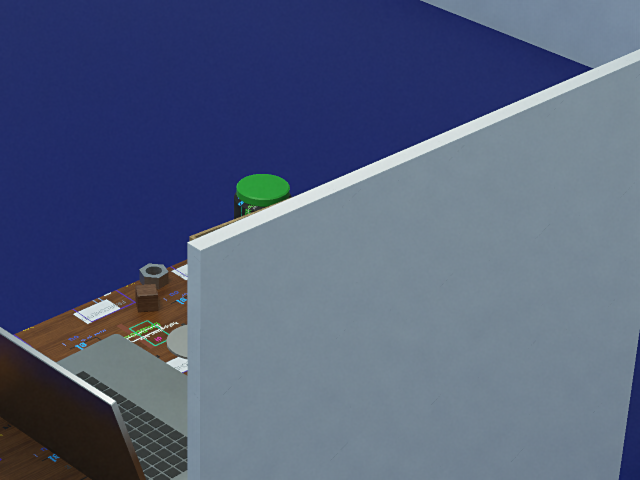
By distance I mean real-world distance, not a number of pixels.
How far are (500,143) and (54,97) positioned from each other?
3128mm

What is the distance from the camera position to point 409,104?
5.19 metres

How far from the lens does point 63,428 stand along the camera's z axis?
2408 mm

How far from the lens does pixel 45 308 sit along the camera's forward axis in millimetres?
4248

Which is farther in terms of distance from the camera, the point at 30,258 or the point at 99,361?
the point at 30,258

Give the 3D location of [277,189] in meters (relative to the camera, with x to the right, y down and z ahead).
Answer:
(-0.064, -0.076, 2.895)

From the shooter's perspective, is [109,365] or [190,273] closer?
[190,273]

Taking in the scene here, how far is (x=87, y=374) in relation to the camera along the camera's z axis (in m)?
2.64

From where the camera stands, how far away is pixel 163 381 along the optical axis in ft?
8.63

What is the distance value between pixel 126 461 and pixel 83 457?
12.6 centimetres

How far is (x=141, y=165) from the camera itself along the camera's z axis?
4.84 meters

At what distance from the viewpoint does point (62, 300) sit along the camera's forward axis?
4.28 metres

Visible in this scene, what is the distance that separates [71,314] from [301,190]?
200.4cm

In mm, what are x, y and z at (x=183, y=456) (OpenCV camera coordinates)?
(-177, 281, 2482)

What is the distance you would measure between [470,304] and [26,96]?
121.38 inches

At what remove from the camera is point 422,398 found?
2.27 m

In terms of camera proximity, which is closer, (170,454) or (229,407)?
(229,407)
